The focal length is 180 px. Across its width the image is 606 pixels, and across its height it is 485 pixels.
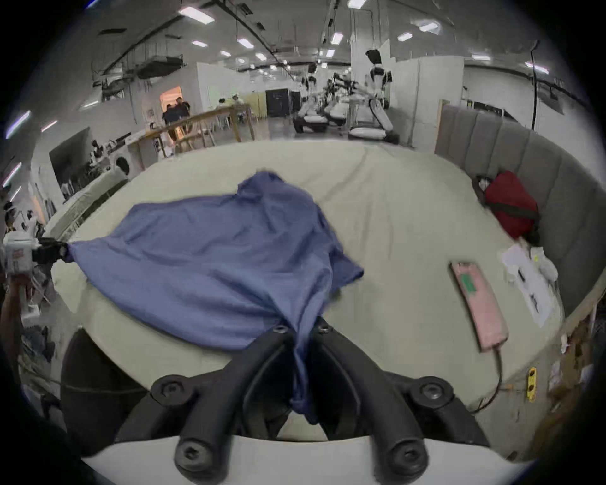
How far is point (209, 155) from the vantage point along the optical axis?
0.81m

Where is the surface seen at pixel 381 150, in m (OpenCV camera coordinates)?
(0.385, -0.452, 0.751)

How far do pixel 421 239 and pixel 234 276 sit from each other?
1.061ft

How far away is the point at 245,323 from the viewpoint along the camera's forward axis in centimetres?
15.7

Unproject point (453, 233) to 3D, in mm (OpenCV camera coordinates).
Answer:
(326, -20, 300)

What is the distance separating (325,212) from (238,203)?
7.54 inches

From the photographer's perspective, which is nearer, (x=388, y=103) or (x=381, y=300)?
(x=381, y=300)

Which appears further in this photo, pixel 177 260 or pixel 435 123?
pixel 435 123

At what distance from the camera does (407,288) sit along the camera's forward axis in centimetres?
22.2

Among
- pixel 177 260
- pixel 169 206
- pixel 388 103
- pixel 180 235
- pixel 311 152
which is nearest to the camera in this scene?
pixel 177 260

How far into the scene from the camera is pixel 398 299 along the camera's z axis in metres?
0.21

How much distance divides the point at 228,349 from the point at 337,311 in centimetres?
13.1

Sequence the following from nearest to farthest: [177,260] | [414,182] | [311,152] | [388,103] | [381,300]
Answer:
[381,300] < [177,260] < [414,182] < [311,152] < [388,103]

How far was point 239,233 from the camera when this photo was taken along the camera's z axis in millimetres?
301

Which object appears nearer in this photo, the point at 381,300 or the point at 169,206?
the point at 381,300

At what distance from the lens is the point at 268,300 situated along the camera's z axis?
0.532 ft

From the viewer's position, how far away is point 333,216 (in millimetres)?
349

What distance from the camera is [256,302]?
0.17 metres

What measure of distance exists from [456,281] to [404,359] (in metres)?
0.17

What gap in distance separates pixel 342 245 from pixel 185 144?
365.6 centimetres

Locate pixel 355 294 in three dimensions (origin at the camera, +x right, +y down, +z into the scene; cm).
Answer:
(6.8, 6.8, 22.2)

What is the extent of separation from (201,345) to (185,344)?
0.04 m

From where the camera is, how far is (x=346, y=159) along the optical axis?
61.6cm
